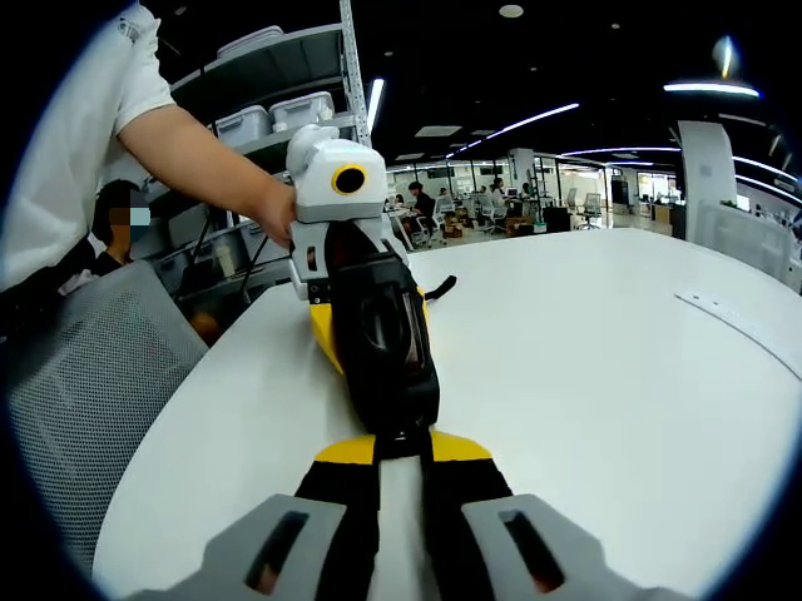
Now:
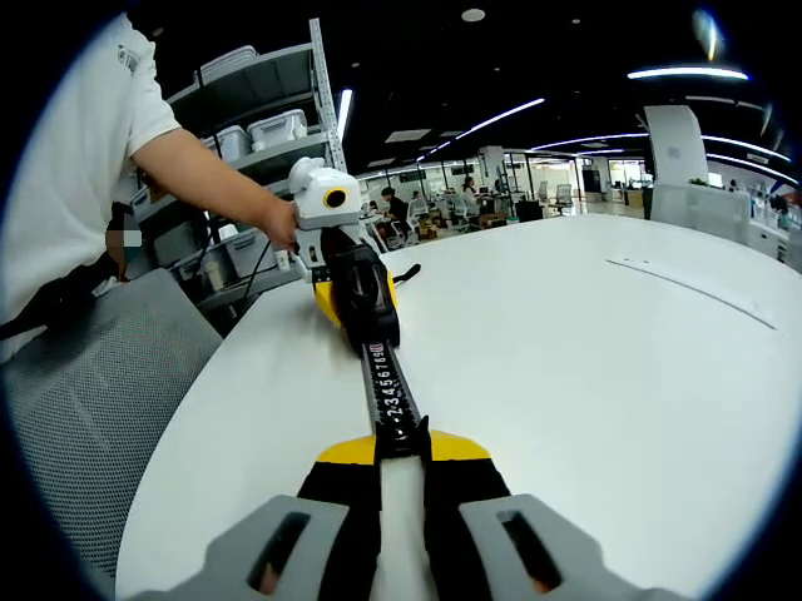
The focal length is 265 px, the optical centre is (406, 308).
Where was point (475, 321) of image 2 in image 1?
[543, 382]
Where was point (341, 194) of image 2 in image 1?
[358, 175]
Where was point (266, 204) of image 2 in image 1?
[263, 191]
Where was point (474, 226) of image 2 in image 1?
[500, 228]
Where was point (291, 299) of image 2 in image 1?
[294, 303]
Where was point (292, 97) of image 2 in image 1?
[320, 80]
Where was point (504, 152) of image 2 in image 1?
[534, 155]
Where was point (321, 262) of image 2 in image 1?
[322, 271]
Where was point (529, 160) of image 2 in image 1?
[559, 166]
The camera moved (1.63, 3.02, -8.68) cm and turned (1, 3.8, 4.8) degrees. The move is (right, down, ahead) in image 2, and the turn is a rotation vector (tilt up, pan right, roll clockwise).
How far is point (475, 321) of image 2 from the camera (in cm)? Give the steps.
Match in image 1: (543, 382)
Lens distortion: too large to triangulate
Depth by eye: about 23.7 cm
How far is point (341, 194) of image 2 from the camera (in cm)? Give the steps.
Match in image 1: (358, 175)
Lens distortion: too large to triangulate
Depth by eye: about 26.3 cm
